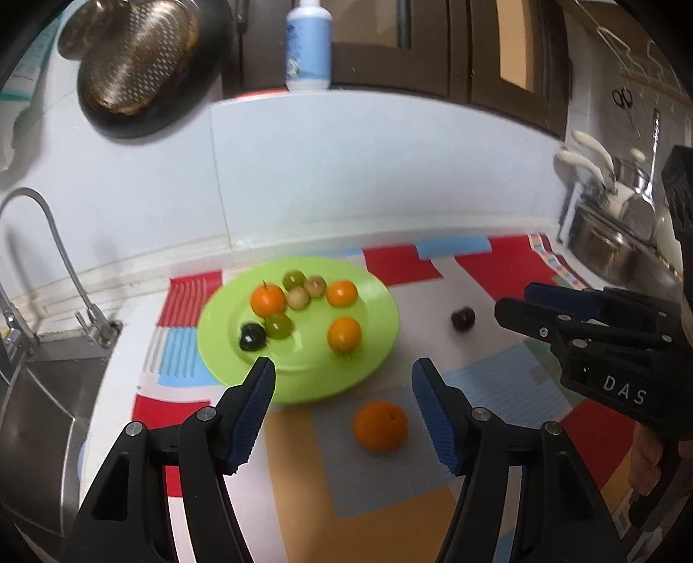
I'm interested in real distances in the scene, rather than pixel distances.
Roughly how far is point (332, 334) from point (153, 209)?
0.30m

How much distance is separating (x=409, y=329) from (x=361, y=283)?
0.08 metres

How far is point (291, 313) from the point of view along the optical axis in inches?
11.96

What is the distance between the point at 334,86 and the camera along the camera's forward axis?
11.97 inches

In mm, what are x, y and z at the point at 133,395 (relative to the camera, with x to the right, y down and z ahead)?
(-225, 108, 204)

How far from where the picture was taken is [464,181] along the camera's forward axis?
0.38 m

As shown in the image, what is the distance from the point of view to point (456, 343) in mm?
273

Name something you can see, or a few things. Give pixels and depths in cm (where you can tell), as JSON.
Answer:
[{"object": "steel sink", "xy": [39, 389]}, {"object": "utensil rack", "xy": [615, 234]}, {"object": "lime-green plate", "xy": [377, 303], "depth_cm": 30.2}, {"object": "loose orange", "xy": [381, 426], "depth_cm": 17.1}]

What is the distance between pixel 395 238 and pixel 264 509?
1.256 feet

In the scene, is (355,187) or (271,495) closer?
(271,495)

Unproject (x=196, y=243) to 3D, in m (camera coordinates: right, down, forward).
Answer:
(-0.214, -0.074, 0.341)

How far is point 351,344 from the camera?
247 millimetres

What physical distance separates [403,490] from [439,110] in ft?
1.47

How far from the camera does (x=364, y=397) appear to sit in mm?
225

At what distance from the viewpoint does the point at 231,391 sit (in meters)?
0.09

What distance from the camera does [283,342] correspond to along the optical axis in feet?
0.89

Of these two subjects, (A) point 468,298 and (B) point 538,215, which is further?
(B) point 538,215

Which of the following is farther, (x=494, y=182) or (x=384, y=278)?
(x=494, y=182)
